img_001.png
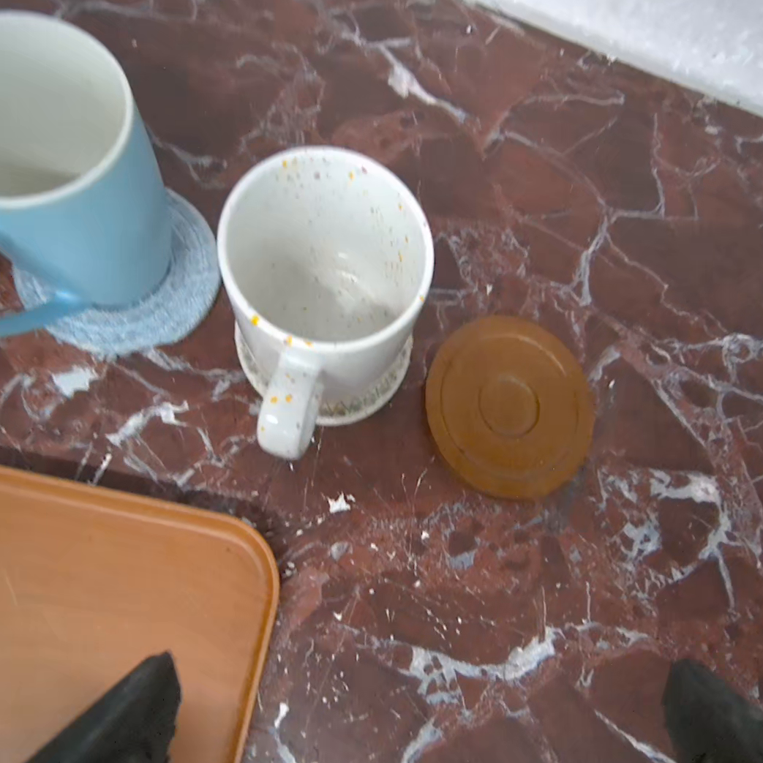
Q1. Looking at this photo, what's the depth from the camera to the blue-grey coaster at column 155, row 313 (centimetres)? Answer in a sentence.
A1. In this image, the depth of the blue-grey coaster at column 155, row 313 is roughly 28.3 cm.

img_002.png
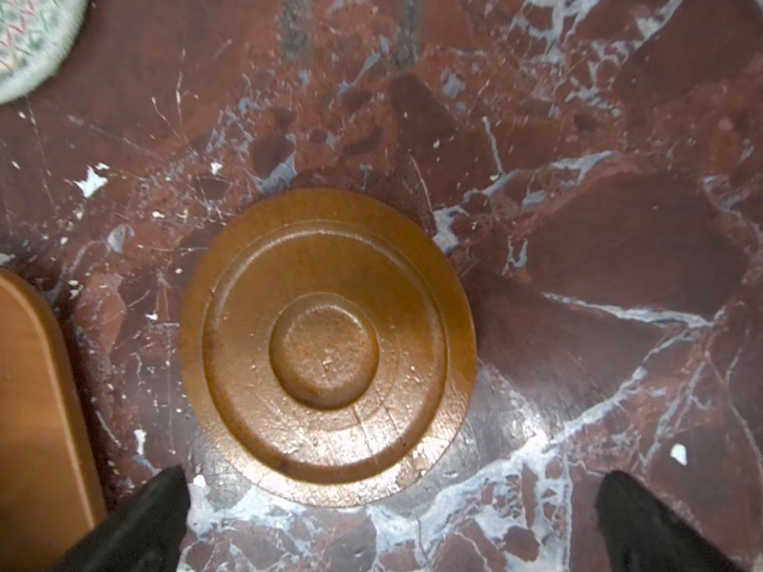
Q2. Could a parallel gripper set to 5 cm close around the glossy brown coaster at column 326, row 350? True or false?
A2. false

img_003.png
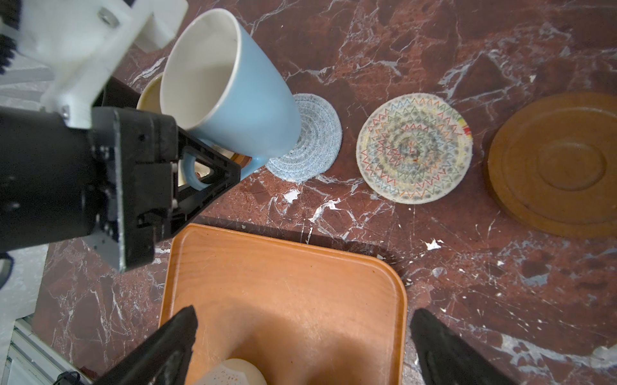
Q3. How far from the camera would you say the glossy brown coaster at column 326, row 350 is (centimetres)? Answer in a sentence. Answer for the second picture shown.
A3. The glossy brown coaster at column 326, row 350 appears at a camera distance of 15.8 cm.

